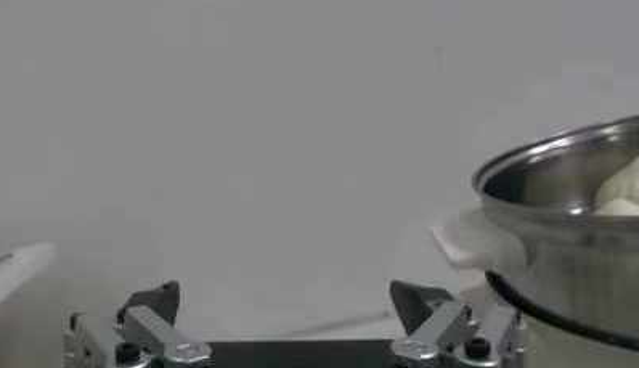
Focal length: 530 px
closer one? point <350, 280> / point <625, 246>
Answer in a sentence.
Point <625, 246> is in front.
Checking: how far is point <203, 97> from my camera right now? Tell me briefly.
Maybe 66.7 cm.
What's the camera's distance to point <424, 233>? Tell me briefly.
About 71.3 cm from the camera.
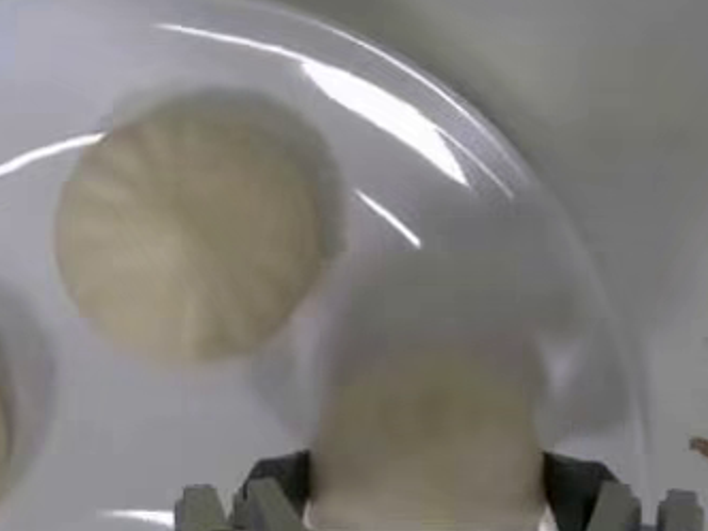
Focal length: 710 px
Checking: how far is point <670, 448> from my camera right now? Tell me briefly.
Maybe 25.4 cm.
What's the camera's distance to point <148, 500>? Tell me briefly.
About 23.8 cm from the camera.
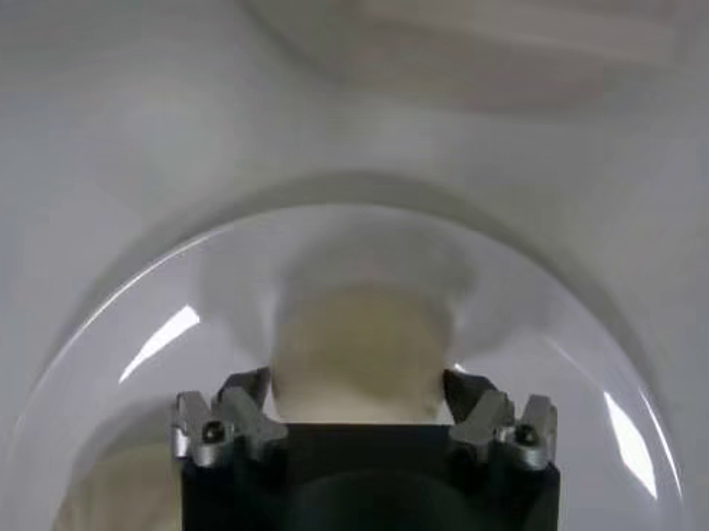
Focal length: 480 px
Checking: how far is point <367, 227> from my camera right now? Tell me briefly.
Maybe 22.9 cm.
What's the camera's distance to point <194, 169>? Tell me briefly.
About 24.9 cm from the camera.
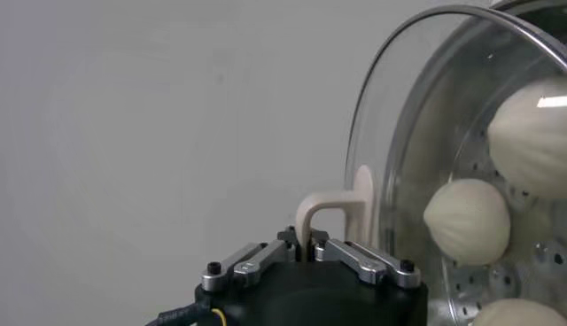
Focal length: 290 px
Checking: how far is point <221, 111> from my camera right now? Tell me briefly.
Maybe 50.4 cm.
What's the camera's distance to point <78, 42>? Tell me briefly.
About 49.8 cm from the camera.
